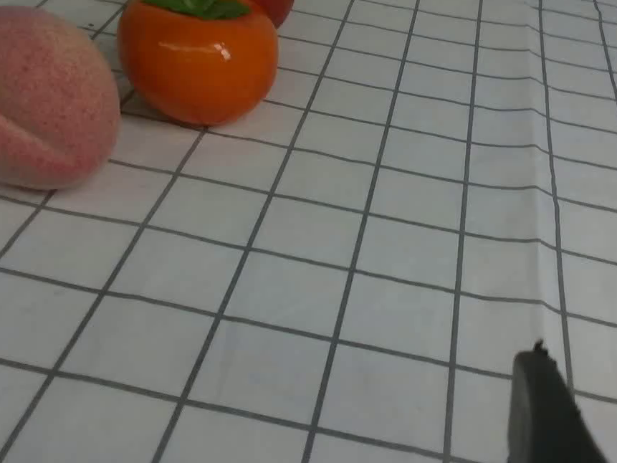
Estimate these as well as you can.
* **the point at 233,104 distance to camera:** 34.1 centimeters
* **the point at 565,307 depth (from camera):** 28.8 centimeters
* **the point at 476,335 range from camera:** 27.3 centimeters
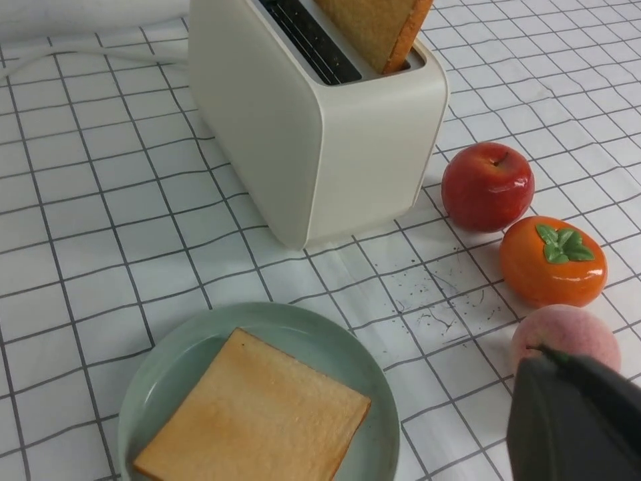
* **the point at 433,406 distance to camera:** 44.5 centimeters
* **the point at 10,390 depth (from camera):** 39.9 centimeters
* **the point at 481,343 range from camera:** 48.7 centimeters
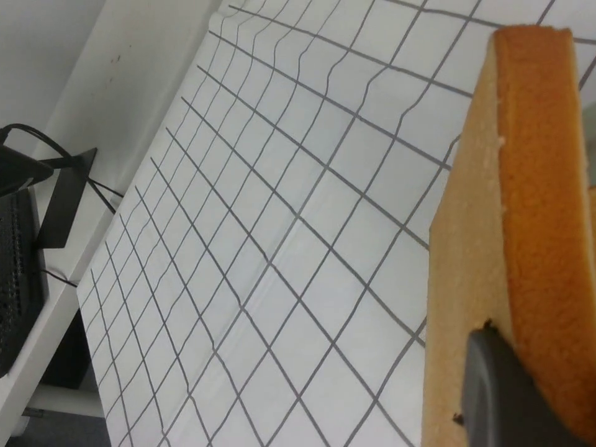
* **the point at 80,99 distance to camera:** 92.2 centimeters
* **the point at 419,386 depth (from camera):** 27.1 centimeters
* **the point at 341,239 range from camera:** 35.7 centimeters
